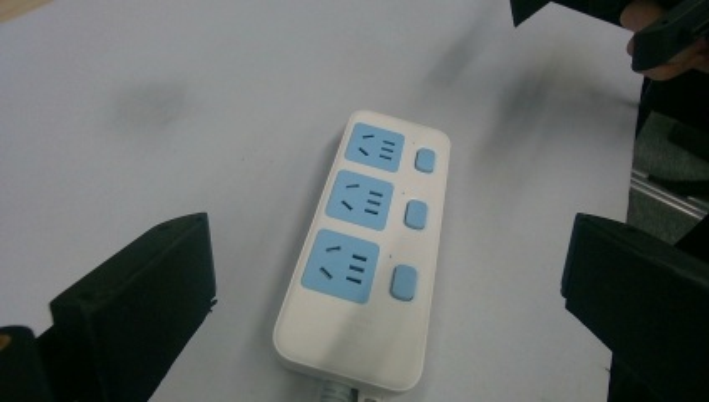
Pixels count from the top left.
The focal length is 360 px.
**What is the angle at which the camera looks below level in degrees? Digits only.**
57

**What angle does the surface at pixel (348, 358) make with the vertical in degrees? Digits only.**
88

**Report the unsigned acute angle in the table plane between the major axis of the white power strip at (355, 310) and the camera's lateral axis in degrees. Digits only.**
76

